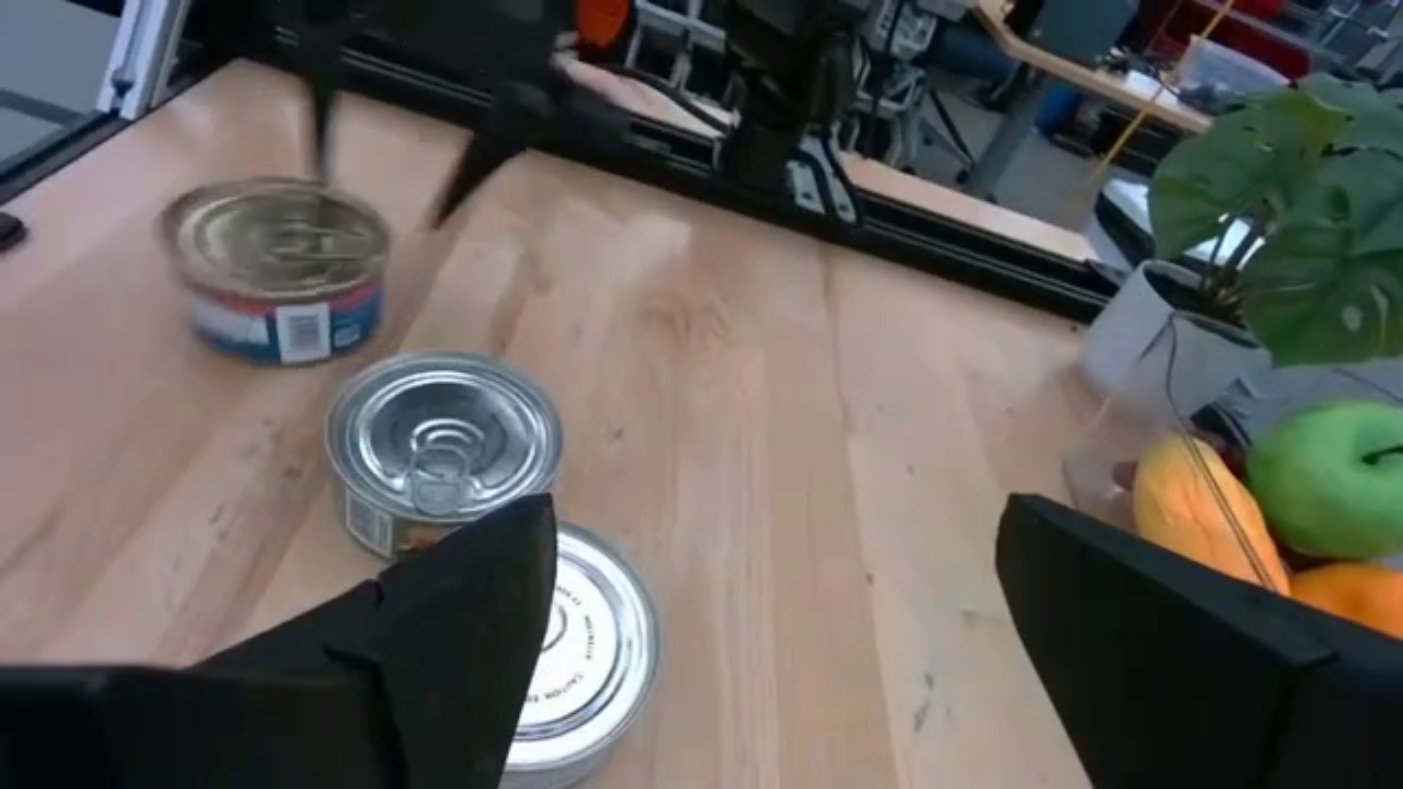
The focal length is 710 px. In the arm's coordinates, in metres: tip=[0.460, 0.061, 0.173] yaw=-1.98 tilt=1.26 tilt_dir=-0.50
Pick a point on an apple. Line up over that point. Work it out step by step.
Apple: pixel (1327, 459)
Spot straight below the gripper: below the image
Error right in the image ≈ 0.329 m
Error up in the image ≈ 0.177 m
Image right, in the arm's axes = (cos(yaw), sin(yaw)) = (cos(-1.98), sin(-1.98)) = (-0.398, -0.917)
Image up, in the arm's axes = (-sin(yaw), cos(yaw)) = (0.917, -0.398)
Move = error right * image right + error up * image up = 0.329 * (-0.398, -0.917) + 0.177 * (0.917, -0.398) = (0.031, -0.372) m
Goal = tip + move = (0.460, 0.061) + (0.031, -0.372) = (0.491, -0.311) m
Distance to move = sqrt(0.031^2 + (-0.372)^2) = 0.373 m
Already lined up (within 0.02 m)? 0.373 >= 0.02, so no
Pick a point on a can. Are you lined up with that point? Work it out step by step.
Can: pixel (275, 242)
Spot straight below the gripper: below the image
Error right in the image ≈ -0.173 m
Error up in the image ≈ 0.202 m
Image right, in the arm's axes = (cos(yaw), sin(yaw)) = (cos(-1.98), sin(-1.98)) = (-0.398, -0.917)
Image up, in the arm's axes = (-sin(yaw), cos(yaw)) = (0.917, -0.398)
Move = error right * image right + error up * image up = -0.173 * (-0.398, -0.917) + 0.202 * (0.917, -0.398) = (0.254, 0.078) m
Goal = tip + move = (0.460, 0.061) + (0.254, 0.078) = (0.714, 0.139) m
Distance to move = sqrt(0.254^2 + 0.078^2) = 0.266 m
Lined up (within 0.02 m)? 0.266 >= 0.02, so no
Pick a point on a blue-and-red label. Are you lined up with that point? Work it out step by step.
Blue-and-red label: pixel (270, 332)
Spot straight below the gripper: below the image
Error right in the image ≈ -0.163 m
Error up in the image ≈ 0.172 m
Image right, in the arm's axes = (cos(yaw), sin(yaw)) = (cos(-1.98), sin(-1.98)) = (-0.398, -0.917)
Image up, in the arm's axes = (-sin(yaw), cos(yaw)) = (0.917, -0.398)
Move = error right * image right + error up * image up = -0.163 * (-0.398, -0.917) + 0.172 * (0.917, -0.398) = (0.223, 0.081) m
Goal = tip + move = (0.460, 0.061) + (0.223, 0.081) = (0.683, 0.142) m
Distance to move = sqrt(0.223^2 + 0.081^2) = 0.237 m
Lined up (within 0.02 m)? 0.237 >= 0.02, so no
